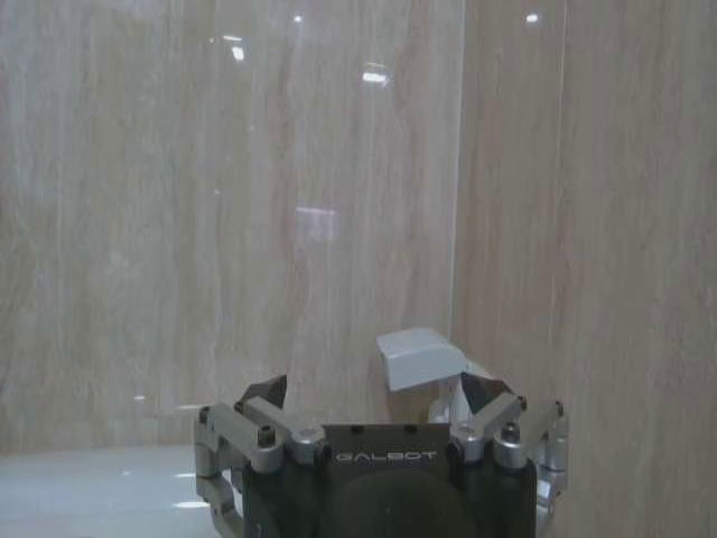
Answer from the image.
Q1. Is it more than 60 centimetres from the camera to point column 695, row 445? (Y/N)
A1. N

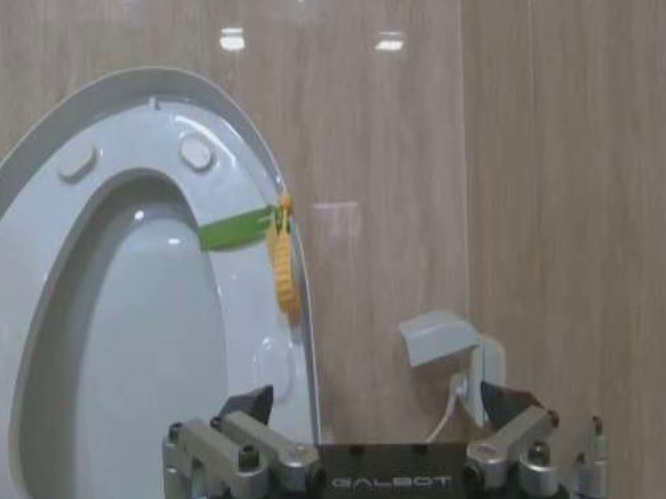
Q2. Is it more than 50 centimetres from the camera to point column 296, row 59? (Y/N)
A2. Y

